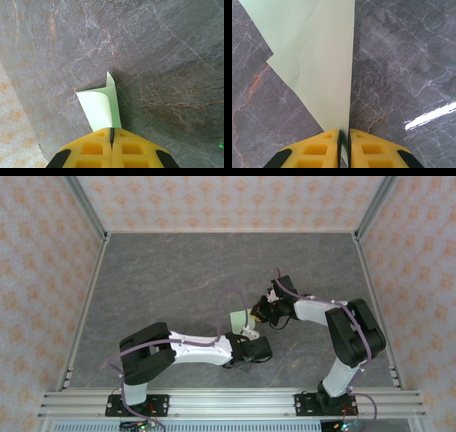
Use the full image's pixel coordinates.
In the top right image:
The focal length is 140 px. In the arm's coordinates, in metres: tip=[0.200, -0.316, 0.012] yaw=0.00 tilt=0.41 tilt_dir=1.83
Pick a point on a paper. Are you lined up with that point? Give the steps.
Paper: pixel (323, 70)
Going straight down, the gripper lands at: (344, 132)
Offset right in the picture ≈ -0.014 m
Offset up in the picture ≈ 0.044 m
Picture right, in the arm's axes = (cos(yaw), sin(yaw)) = (cos(0.00), sin(0.00)) = (1.000, 0.000)
Picture up, in the arm's axes = (-sin(yaw), cos(yaw)) = (0.000, 1.000)
Move = offset right × picture right + offset up × picture up = -0.014 × (1.000, 0.000) + 0.044 × (0.000, 1.000) = (-0.014, 0.044) m
Goal = tip + move = (0.200, -0.316) + (-0.014, 0.044) = (0.186, -0.272) m
Length of the move = √((-0.014)² + 0.044²) = 0.046 m
Lined up (within 0.02 m)? 0.046 ≥ 0.02, so no
